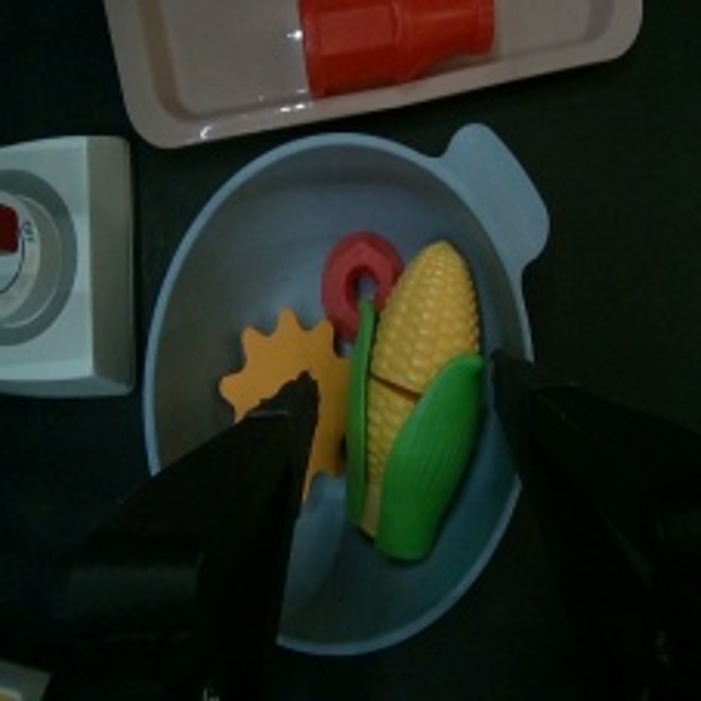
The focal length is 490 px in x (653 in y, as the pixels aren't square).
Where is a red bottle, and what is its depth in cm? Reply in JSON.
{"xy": [402, 29], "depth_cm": 19.3}
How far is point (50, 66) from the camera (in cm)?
20.8
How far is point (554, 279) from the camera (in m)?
0.217
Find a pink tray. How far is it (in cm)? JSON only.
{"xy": [186, 81], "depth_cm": 20.9}
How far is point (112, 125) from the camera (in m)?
0.208
